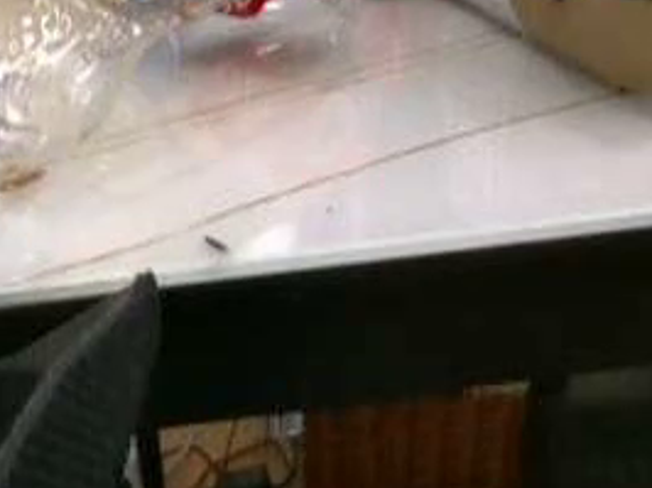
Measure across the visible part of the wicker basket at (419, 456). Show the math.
Real size ≈ 29.4 cm
Endpoints: (307, 456), (523, 456)
Size in pixels = 523 - 307 = 216 px
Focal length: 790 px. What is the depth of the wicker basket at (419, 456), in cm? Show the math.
Depth = focal length · real size / size in pixels = 790 · 29.4 / 216 = 107.5 cm
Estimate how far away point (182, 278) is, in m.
0.218
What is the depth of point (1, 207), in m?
0.257
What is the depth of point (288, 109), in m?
0.304
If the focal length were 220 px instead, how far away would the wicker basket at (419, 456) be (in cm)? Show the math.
Depth = focal length · real size / size in pixels = 220 · 29.4 / 216 = 29.9 cm
